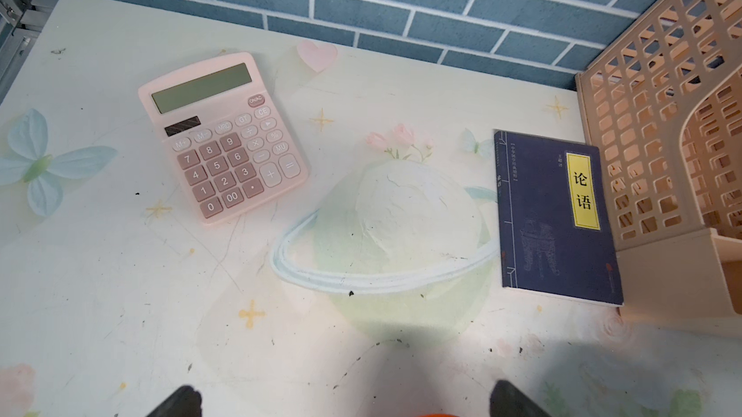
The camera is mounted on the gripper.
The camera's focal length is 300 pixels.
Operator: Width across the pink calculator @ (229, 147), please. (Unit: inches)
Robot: Around 4.5 in across.
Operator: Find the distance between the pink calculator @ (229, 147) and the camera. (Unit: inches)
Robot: 11.8 in from the camera.
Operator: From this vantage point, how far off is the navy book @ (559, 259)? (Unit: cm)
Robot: 33.0 cm, roughly.
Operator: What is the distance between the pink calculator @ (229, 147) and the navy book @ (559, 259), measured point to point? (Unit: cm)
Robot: Around 36.9 cm.
